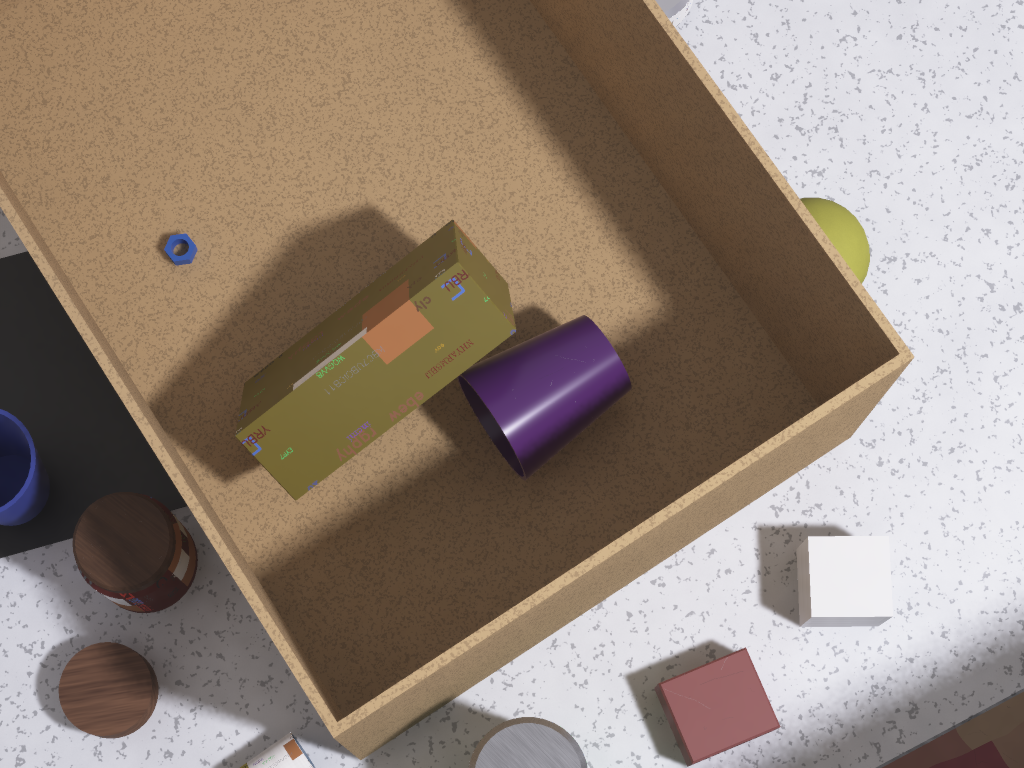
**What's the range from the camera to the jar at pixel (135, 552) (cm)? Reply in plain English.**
The jar at pixel (135, 552) sits about 126 cm away.

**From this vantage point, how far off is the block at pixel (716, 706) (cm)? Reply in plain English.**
129 cm, roughly.

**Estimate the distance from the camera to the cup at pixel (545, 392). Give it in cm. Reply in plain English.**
Estimated at 130 cm.

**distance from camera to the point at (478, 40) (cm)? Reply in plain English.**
144 cm from the camera.

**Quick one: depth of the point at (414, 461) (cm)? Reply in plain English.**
I'd say 137 cm.

